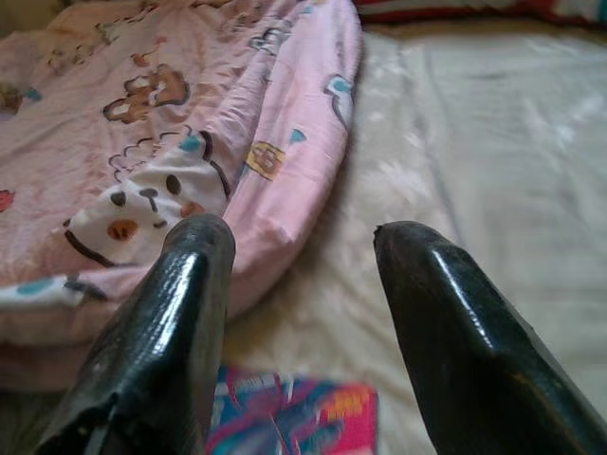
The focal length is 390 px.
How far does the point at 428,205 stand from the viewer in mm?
449

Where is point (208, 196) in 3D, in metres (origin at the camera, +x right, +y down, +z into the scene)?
(-0.111, -0.035, 0.458)

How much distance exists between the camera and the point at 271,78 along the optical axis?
671 millimetres

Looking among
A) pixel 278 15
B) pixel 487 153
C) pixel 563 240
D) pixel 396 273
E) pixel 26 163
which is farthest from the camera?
pixel 278 15

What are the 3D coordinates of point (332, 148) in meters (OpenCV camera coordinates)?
(0.043, -0.103, 0.502)

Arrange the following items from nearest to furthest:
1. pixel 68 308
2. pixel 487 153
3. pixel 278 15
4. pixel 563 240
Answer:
pixel 68 308
pixel 563 240
pixel 487 153
pixel 278 15

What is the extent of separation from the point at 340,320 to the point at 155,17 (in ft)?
3.280

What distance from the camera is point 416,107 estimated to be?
1.956ft

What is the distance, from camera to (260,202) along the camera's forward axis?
0.448 metres

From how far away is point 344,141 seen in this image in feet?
1.701

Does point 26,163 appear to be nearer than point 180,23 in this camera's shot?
Yes

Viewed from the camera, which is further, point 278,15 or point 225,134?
point 278,15

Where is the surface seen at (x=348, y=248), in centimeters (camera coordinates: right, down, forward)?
(5.4, 2.6, 42.6)

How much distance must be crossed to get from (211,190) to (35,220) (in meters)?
0.261

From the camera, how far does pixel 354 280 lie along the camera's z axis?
0.397 m

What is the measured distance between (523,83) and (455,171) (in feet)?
0.798

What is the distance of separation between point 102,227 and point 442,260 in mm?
415

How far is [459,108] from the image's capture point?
578 millimetres

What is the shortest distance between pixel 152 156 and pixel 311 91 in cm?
27.2

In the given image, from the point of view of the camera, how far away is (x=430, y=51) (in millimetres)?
711

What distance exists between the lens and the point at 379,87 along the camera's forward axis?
64.9 centimetres

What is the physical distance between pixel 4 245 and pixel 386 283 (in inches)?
22.07

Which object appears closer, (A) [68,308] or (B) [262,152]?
(A) [68,308]
